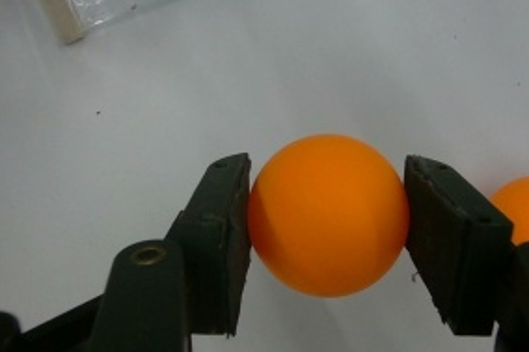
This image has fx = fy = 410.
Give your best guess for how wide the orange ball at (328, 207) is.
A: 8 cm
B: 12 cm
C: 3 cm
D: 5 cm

C

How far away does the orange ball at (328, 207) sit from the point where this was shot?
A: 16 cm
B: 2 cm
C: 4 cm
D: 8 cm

D

